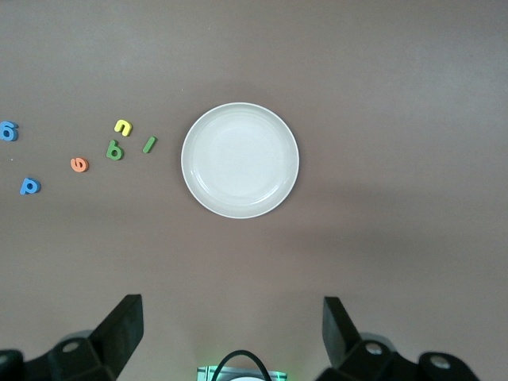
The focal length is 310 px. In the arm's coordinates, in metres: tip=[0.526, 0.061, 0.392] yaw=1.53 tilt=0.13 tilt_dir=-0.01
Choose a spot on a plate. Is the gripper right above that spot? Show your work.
Plate: pixel (240, 160)
Spot straight below the gripper: (246, 172)
Error right in the picture ≈ -0.010 m
Error up in the picture ≈ 0.020 m
Picture right, in the arm's axes = (cos(yaw), sin(yaw)) = (cos(1.53), sin(1.53)) = (0.041, 0.999)
Picture up, in the arm's axes = (-sin(yaw), cos(yaw)) = (-0.999, 0.041)
Move = error right × picture right + error up × picture up = -0.010 × (0.041, 0.999) + 0.020 × (-0.999, 0.041) = (-0.020, -0.009) m
New position = tip + move = (0.526, 0.061) + (-0.020, -0.009) = (0.506, 0.052) m
Length of the move = √((-0.020)² + (-0.009)²) = 0.022 m
Lined up (within 0.02 m)? 0.022 ≥ 0.02, so no
